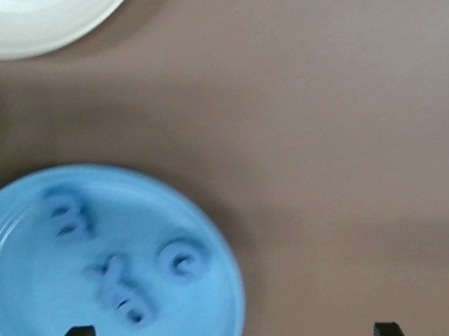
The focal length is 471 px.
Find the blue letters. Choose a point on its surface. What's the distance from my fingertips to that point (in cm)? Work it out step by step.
Where the fingertips would meet: pixel (237, 330), depth: about 16.4 cm
Blue letters: pixel (120, 289), depth: about 32.7 cm
Forward = object depth - fingertip depth = 32.7 - 16.4 = 16.3 cm
Right of the fingertips: about -9.3 cm
Down from the fingertips: about 3.1 cm
Straight-line distance = sqrt(forward^2 + right^2 + down^2) = sqrt(16.3^2 + (-9.3)^2 + 3.1^2) = 19.0 cm
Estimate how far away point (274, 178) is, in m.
0.326
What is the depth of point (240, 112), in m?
0.314
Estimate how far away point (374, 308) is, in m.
0.352
